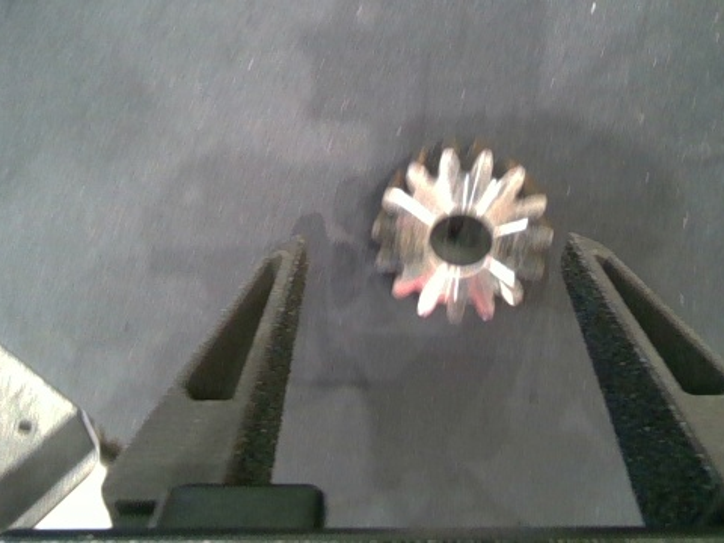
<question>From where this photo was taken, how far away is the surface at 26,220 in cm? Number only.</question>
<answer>16.1</answer>
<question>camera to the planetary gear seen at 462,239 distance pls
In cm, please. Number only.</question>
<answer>11.8</answer>
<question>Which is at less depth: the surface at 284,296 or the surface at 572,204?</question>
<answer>surface at 284,296</answer>
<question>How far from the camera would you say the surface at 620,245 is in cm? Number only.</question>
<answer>13.3</answer>
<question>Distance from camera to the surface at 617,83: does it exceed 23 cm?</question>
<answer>No</answer>
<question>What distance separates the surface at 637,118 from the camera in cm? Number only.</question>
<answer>11.9</answer>
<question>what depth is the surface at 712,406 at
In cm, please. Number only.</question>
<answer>7.1</answer>
